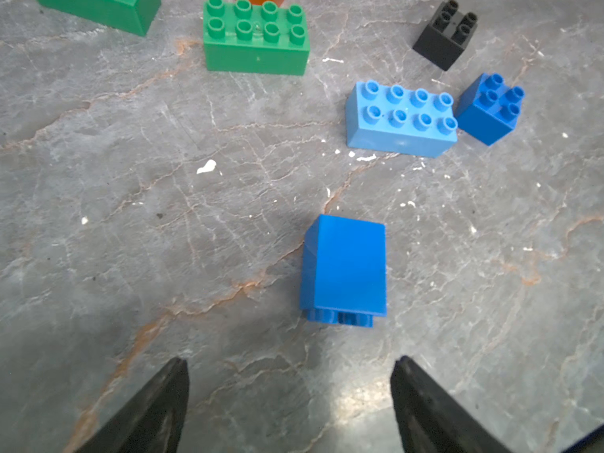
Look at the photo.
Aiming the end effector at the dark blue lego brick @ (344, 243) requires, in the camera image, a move up.
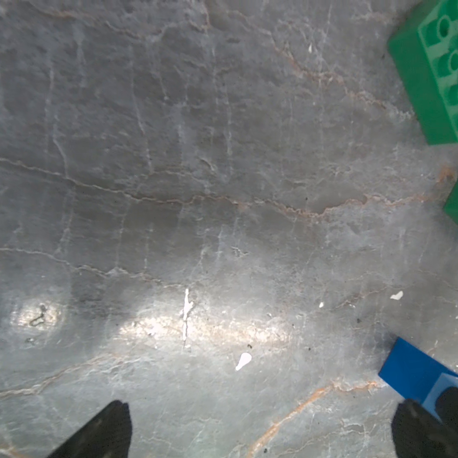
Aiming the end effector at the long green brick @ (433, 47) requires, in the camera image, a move up.
